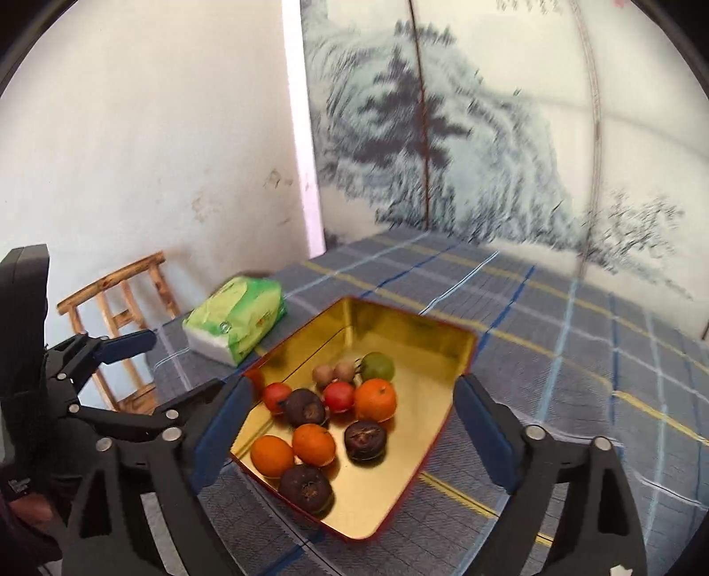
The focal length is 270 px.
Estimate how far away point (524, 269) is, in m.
0.514
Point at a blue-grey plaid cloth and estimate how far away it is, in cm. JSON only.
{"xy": [582, 363], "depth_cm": 26.3}
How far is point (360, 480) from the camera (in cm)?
19.1
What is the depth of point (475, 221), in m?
0.707
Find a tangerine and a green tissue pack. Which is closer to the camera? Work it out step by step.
Tangerine: pixel (375, 398), depth ≈ 22.8 cm
Green tissue pack: pixel (232, 321), depth ≈ 32.3 cm
Comparison: 22.8 < 32.3
Answer: tangerine
